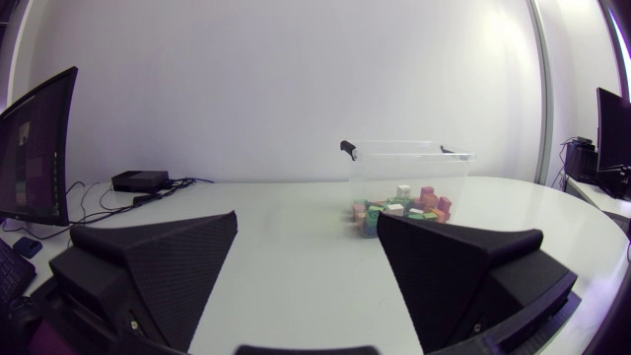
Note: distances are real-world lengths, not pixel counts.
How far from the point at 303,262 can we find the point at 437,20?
999mm

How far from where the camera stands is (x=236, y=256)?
368 millimetres

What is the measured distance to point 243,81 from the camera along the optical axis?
0.736 metres

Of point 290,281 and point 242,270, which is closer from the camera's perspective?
point 290,281

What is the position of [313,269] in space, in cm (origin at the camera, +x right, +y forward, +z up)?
(1.1, 34.1, -18.1)

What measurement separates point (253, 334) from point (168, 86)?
87.1 cm

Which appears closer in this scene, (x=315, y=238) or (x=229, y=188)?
(x=315, y=238)

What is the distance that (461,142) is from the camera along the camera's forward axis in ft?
2.629

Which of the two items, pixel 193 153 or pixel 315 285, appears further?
pixel 193 153

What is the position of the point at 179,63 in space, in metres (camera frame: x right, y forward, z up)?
(-0.489, 0.708, 0.377)

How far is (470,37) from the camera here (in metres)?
0.693

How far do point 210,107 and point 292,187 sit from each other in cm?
41.8

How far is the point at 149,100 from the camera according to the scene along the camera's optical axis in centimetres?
73.4

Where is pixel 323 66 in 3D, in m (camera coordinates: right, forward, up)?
(0.061, 0.731, 0.329)

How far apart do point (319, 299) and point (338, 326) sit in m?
0.057

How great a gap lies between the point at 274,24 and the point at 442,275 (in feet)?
2.751

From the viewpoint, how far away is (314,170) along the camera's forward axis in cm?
81.4

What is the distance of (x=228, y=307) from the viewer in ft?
0.815

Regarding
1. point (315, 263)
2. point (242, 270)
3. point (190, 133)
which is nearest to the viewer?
point (242, 270)

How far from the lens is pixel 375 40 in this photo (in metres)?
0.709

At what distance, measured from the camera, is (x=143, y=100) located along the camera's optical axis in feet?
2.403

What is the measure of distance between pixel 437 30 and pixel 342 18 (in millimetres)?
411

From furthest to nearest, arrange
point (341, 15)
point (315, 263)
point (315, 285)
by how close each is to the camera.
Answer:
1. point (341, 15)
2. point (315, 263)
3. point (315, 285)
